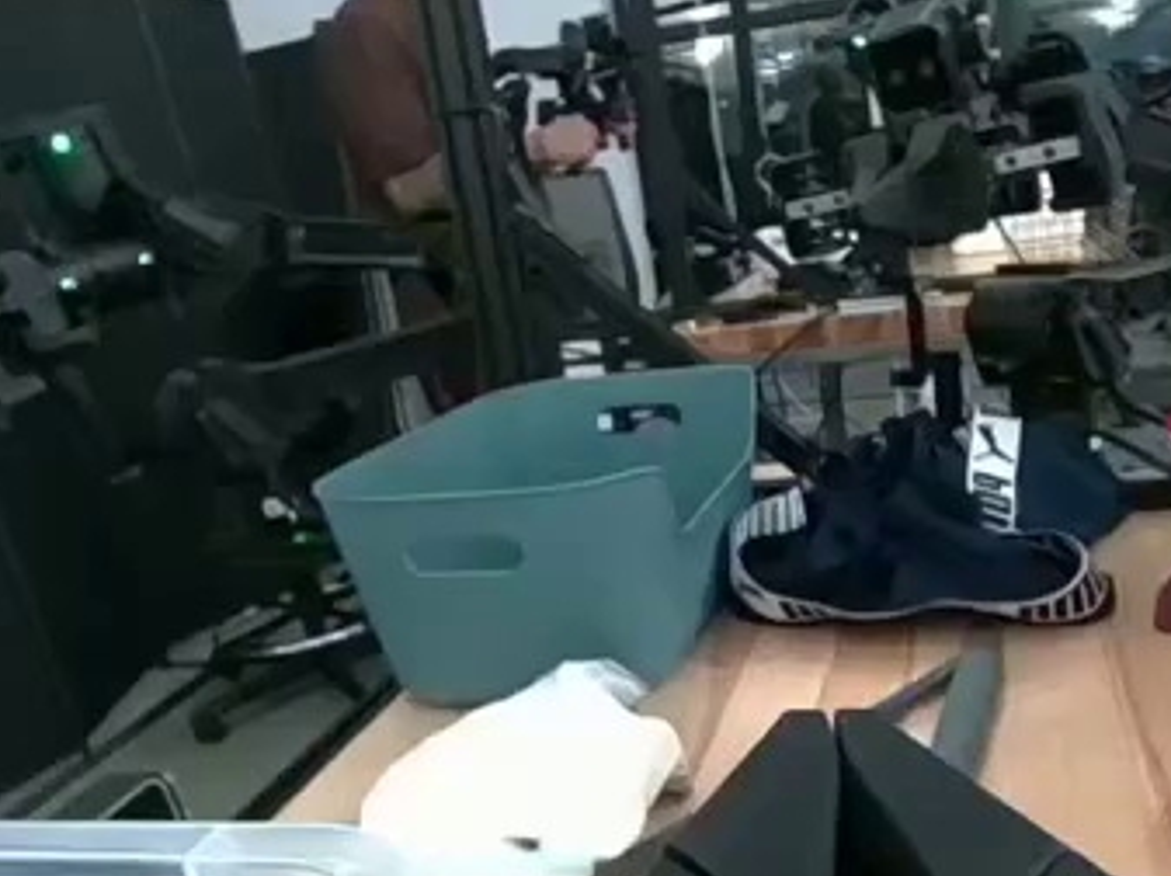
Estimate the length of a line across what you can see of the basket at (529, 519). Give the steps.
True size ≈ 19.8 cm
Opposite edges: (346, 562), (729, 518)
Size in the image = √((729 - 346)² + (562 - 518)²) = 386 px
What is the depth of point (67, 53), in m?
2.476
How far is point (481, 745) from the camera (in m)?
0.461
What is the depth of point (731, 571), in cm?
63.5
